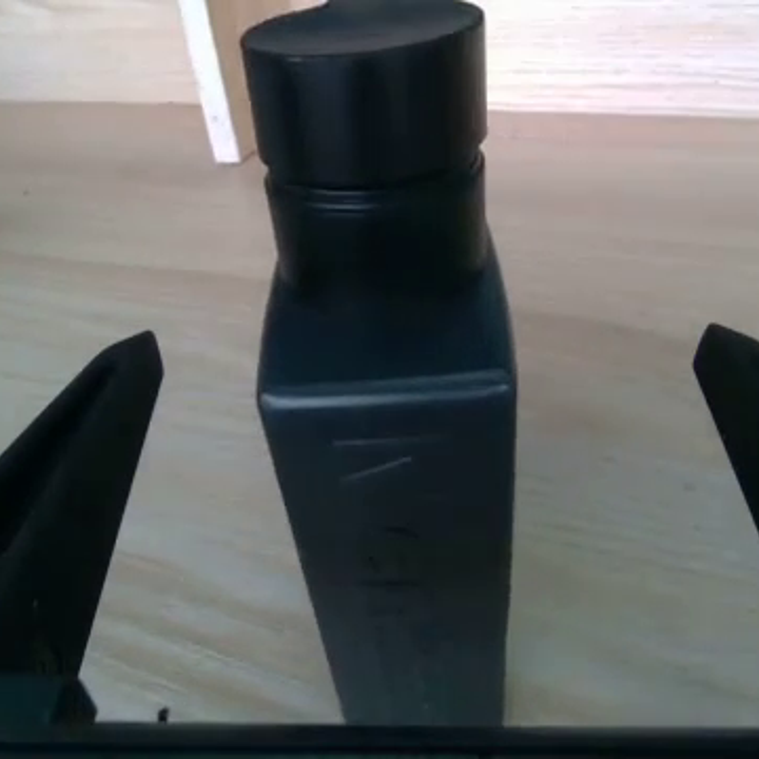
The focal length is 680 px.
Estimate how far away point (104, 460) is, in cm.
9.5
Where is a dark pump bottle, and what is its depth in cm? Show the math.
Position in the image: (388, 370)
Opposite edges: (261, 369), (514, 358)
Size in pixels = sqrt((514 - 261)^2 + (369 - 358)^2) = 253 px
Real size ≈ 3.1 cm
Depth = focal length * real size / size in pixels = 680 * 3.1 / 253 = 8.3 cm
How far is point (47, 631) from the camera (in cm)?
7.6
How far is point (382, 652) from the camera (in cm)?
11.4
